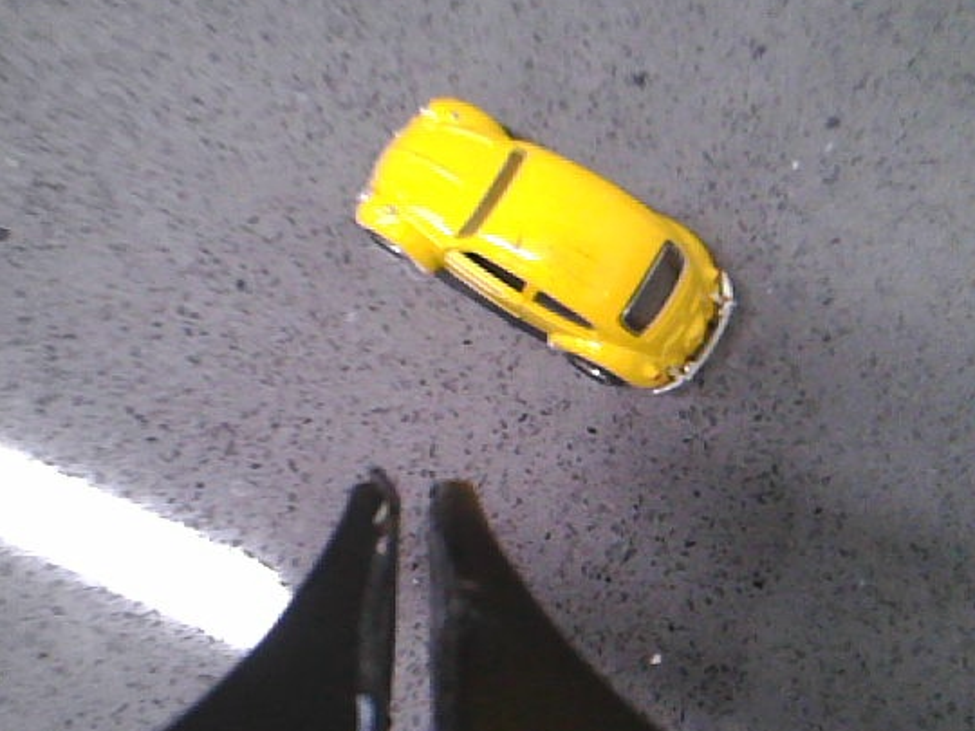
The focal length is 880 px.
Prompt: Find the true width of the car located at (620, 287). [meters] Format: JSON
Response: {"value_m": 0.046}

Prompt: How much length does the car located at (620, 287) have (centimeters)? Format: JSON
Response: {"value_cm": 10.8}

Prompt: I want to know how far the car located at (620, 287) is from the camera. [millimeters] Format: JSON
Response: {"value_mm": 230}

